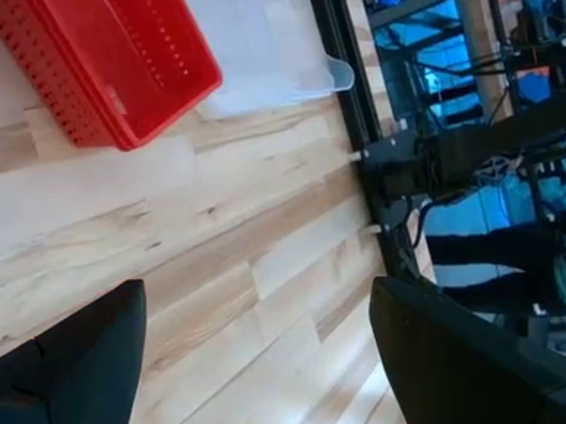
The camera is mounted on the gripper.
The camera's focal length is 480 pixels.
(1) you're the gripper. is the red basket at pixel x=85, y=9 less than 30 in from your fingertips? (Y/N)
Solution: Y
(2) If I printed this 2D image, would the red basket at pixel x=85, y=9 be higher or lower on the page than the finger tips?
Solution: higher
